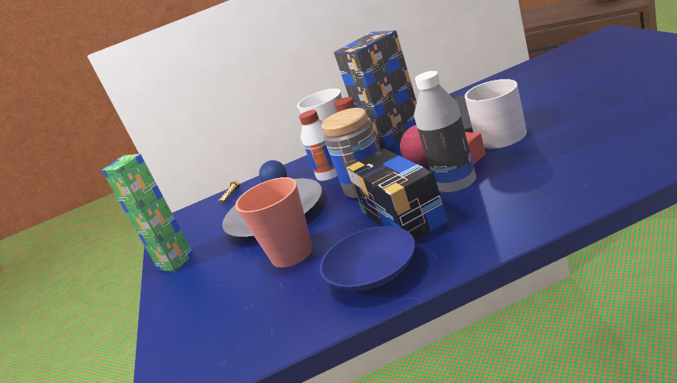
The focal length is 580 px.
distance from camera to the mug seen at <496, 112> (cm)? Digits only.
83.2
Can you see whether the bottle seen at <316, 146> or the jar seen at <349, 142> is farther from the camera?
bottle
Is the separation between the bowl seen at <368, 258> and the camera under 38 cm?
No
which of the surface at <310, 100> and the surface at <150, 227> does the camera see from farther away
surface at <310, 100>
